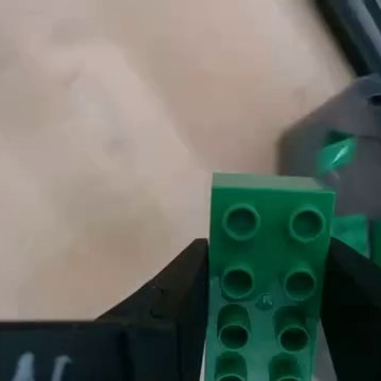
**What's the camera depth reading for the green studded block at (x=269, y=227) in mm?**
84

**From the camera's point of view, is point (x=66, y=218) or point (x=312, y=339) farther away?**
point (x=66, y=218)

**Please compare point (x=327, y=205) and point (x=116, y=52) and say which is nearer to the camera.**
point (x=327, y=205)

**depth of point (x=322, y=317)
(in mm)**
86

**How much deeper does point (x=53, y=257) sit in the image than point (x=234, y=261) in mm?**
117

